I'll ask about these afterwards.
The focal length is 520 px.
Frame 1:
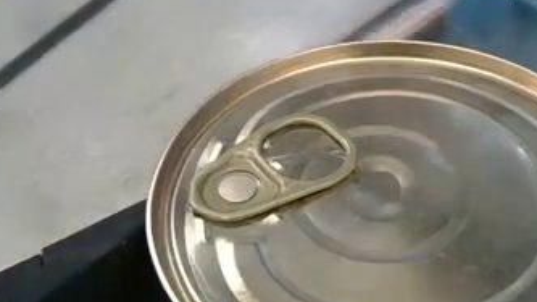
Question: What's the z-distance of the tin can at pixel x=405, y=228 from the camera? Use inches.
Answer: 3.2 in

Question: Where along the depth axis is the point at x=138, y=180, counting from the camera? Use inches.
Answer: 48.2 in

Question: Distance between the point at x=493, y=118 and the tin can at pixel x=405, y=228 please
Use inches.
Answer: 1.0 in

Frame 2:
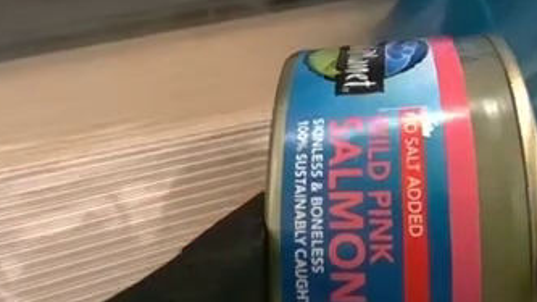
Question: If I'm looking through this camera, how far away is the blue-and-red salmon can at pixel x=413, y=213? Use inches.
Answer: 3.1 in

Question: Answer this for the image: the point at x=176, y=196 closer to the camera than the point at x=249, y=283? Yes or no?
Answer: no

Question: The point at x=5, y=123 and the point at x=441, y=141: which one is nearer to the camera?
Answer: the point at x=441, y=141

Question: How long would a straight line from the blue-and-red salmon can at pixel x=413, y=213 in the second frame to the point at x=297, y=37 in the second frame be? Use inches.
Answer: 5.0 in

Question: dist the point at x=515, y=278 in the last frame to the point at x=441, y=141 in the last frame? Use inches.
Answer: 0.9 in

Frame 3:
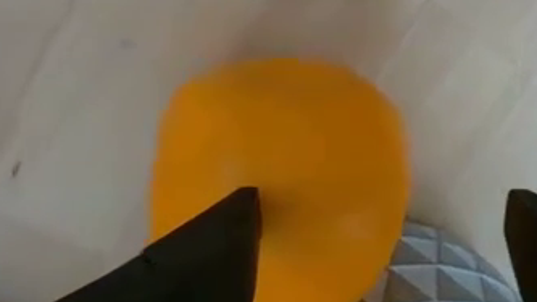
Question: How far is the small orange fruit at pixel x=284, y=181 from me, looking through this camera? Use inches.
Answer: 4.5 in

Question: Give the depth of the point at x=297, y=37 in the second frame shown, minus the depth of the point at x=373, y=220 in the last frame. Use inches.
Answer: 3.1 in

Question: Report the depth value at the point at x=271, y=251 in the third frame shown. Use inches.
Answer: 4.5 in

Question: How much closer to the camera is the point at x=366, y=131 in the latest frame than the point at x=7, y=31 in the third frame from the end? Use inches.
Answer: 55.3 in

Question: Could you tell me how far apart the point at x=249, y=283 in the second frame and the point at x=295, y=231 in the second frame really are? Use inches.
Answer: 0.4 in

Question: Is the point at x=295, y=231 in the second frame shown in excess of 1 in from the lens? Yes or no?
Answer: yes

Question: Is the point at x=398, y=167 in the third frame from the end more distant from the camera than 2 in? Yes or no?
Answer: yes

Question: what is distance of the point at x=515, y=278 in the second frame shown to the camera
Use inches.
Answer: 3.0 in

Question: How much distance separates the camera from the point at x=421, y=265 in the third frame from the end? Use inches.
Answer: 3.1 in

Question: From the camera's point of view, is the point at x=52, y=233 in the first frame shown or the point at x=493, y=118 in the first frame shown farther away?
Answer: the point at x=52, y=233 in the first frame shown

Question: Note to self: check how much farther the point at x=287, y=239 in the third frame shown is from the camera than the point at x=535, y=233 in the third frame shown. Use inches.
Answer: 1.0 in

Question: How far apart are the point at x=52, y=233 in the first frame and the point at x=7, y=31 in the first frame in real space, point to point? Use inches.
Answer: 25.5 in

